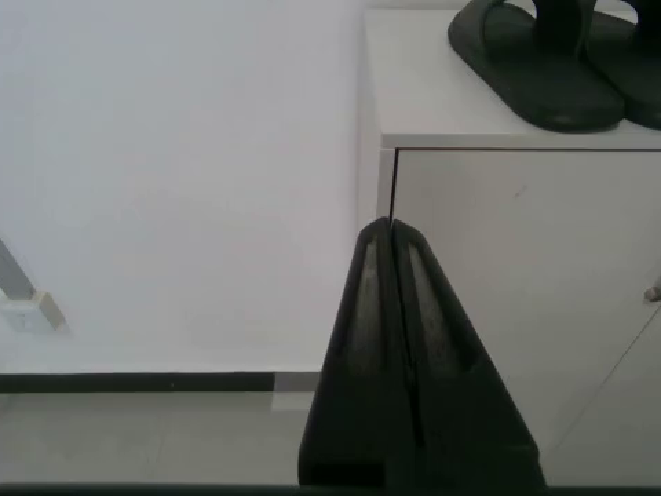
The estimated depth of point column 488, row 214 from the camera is 26 cm.
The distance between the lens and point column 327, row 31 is 43 cm.
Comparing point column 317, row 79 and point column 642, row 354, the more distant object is point column 317, row 79.
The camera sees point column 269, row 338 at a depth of 72 cm.
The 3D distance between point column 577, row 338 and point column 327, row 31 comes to 35 cm.
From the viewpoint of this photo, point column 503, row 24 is 32 cm away.
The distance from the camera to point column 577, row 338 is 35 cm.
